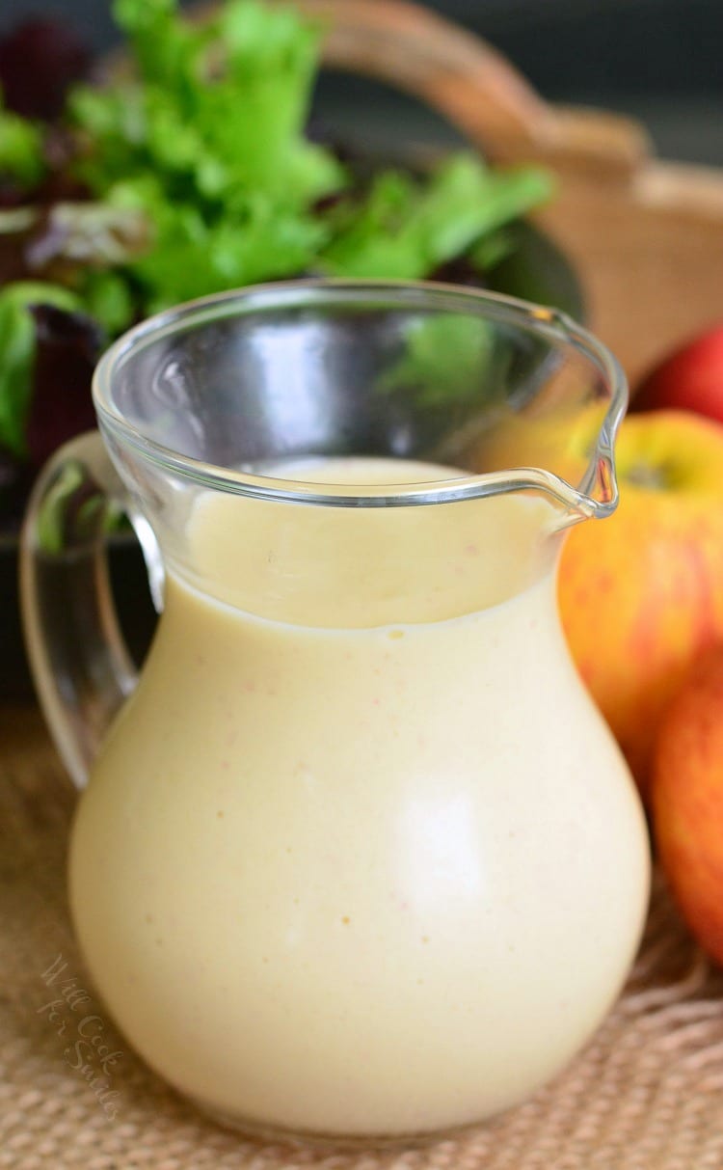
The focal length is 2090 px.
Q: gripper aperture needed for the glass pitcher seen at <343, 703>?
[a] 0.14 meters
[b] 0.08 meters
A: [b] 0.08 meters
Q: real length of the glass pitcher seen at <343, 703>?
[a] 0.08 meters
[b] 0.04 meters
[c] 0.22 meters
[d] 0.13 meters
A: [d] 0.13 meters
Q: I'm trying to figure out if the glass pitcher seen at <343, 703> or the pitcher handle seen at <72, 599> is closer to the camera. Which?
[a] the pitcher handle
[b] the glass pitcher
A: [b] the glass pitcher
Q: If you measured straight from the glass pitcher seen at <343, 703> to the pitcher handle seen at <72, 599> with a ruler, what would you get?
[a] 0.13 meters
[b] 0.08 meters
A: [b] 0.08 meters
